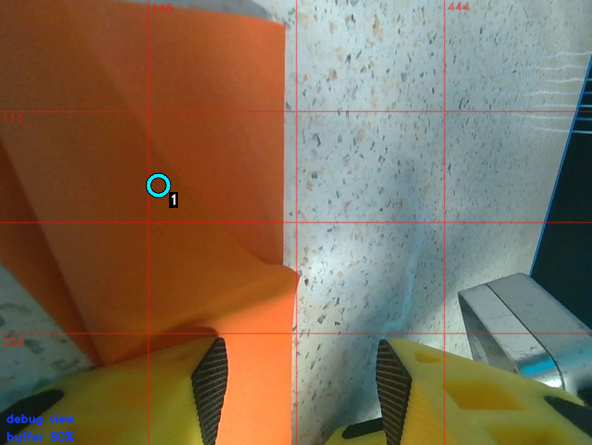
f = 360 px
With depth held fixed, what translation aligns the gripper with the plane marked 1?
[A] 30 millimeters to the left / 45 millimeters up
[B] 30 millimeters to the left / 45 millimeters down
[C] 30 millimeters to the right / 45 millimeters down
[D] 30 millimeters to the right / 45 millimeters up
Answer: [A] 30 millimeters to the left / 45 millimeters up
